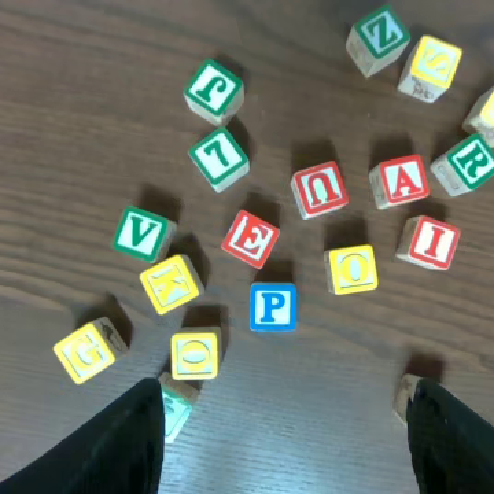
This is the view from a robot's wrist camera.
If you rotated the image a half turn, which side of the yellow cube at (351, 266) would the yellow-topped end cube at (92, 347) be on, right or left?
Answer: Right.
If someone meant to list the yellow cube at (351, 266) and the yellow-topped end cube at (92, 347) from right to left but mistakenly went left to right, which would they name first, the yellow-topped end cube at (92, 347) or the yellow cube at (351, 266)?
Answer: The yellow-topped end cube.
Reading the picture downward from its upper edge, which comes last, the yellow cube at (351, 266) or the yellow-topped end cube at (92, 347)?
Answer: The yellow-topped end cube.
